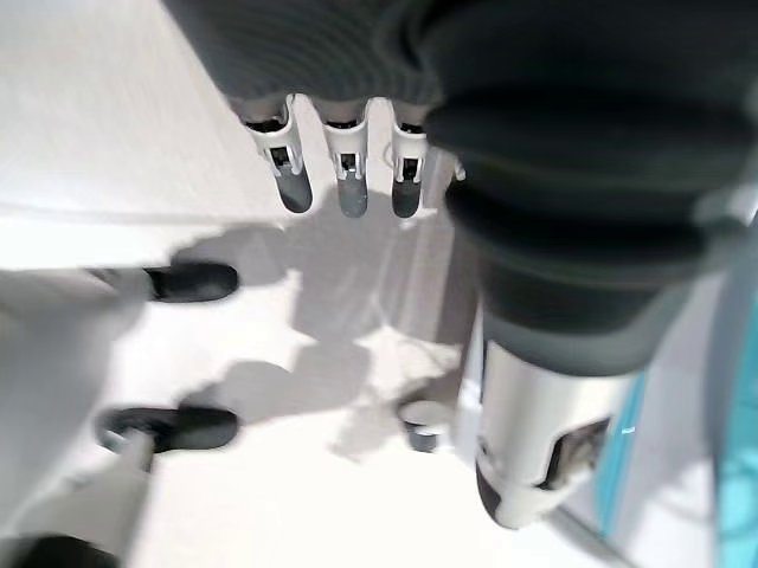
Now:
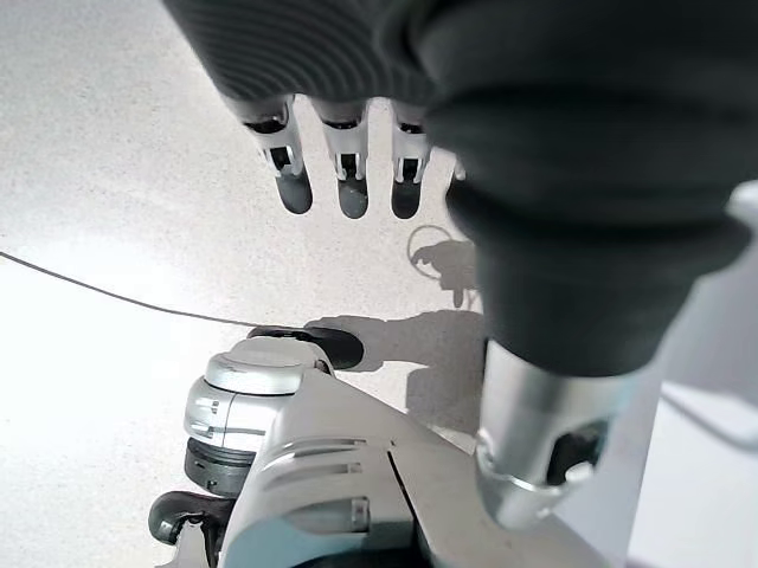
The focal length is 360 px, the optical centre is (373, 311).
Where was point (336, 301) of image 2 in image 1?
[264, 192]
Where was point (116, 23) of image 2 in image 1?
out of view
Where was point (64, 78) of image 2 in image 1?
out of view
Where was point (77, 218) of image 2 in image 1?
out of view
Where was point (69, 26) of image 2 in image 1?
out of view
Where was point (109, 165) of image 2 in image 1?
out of view
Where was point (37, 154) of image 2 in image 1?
out of view
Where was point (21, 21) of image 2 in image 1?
out of view
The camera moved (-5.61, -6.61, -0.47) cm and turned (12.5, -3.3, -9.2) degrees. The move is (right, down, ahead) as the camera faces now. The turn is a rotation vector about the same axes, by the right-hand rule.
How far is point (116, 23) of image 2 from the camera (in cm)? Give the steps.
Match in image 1: out of view, so can't triangulate
Depth ≈ 57.5 cm
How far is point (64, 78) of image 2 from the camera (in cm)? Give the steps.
Match in image 1: out of view, so can't triangulate
Depth ≈ 55.6 cm
